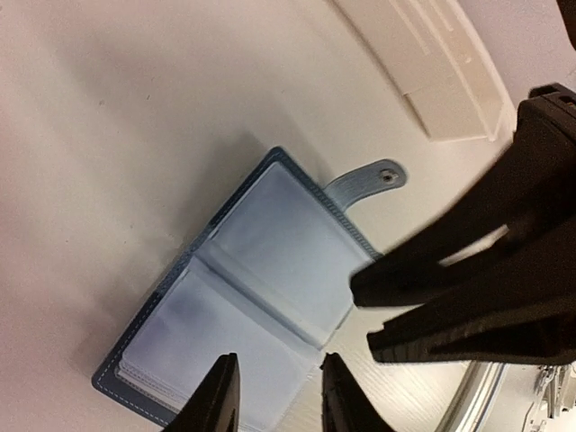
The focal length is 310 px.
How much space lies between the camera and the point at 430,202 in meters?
0.253

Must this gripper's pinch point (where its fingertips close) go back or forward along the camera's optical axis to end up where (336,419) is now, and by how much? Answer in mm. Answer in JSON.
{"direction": "back", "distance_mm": 22}

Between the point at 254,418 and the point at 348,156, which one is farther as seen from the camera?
the point at 348,156

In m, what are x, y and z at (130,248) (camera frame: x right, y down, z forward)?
(-0.071, 0.018, 0.134)

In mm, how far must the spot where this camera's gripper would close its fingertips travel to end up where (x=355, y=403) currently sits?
36

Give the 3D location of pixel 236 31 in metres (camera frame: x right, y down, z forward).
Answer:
(-0.028, -0.115, 0.173)

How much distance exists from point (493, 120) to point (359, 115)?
14.6 centimetres

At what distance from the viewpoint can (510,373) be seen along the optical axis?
335 millimetres

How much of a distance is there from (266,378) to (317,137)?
153mm

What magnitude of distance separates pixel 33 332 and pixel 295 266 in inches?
5.80

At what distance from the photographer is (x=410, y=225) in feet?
0.771

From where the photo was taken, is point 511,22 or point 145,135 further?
point 511,22

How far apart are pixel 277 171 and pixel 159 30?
0.111 meters

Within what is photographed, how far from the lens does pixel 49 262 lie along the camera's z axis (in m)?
0.114

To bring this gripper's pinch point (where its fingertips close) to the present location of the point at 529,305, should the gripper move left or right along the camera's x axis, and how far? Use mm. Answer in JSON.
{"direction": "right", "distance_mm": 54}

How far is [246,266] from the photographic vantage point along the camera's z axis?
0.163m

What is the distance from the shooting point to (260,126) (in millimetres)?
176

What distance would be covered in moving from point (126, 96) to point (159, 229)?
0.071 meters

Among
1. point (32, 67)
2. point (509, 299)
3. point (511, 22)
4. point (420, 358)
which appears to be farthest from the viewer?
point (511, 22)

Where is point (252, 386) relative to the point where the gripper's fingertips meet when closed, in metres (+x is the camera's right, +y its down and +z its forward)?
(-0.015, 0.048, 0.063)

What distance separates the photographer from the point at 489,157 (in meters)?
0.344

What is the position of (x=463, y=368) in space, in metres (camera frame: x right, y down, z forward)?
(0.212, 0.181, 0.277)

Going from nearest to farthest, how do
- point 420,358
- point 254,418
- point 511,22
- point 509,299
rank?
1. point 509,299
2. point 420,358
3. point 254,418
4. point 511,22

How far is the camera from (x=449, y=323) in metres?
0.062

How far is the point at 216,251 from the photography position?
0.508ft

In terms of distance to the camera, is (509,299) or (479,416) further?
(479,416)
